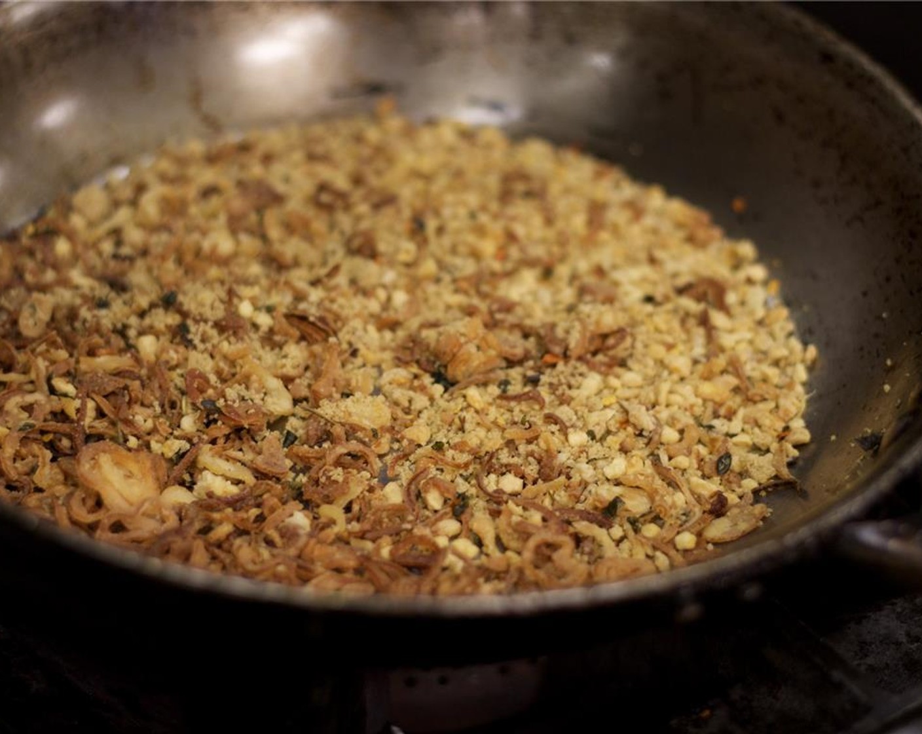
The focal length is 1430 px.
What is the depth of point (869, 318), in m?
0.434
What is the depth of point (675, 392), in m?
0.417
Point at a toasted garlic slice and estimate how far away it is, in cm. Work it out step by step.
Pixel: (120, 474)
Edges: (76, 460), (160, 487)
Size in pixels = √((160 - 76)² + (487 - 460)²) = 88 px
Real size ≈ 2.3 cm
Distance from the camera = focal length · real size / size in pixels = 1430 · 2.3 / 88 = 37.4 cm
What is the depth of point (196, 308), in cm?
43.0
